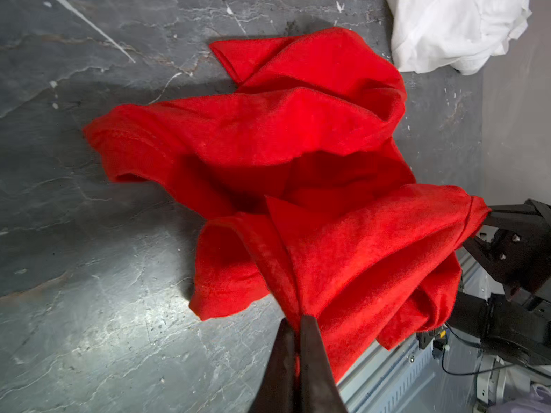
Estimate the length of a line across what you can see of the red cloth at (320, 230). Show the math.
Physical size ≈ 22.1 cm
Edge pixels: (232, 94), (395, 344)
Size in pixels = sqrt((395 - 232)^2 + (344 - 94)^2) = 298 px
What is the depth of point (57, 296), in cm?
12.1
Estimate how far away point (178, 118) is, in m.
0.130
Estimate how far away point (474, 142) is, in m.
0.538
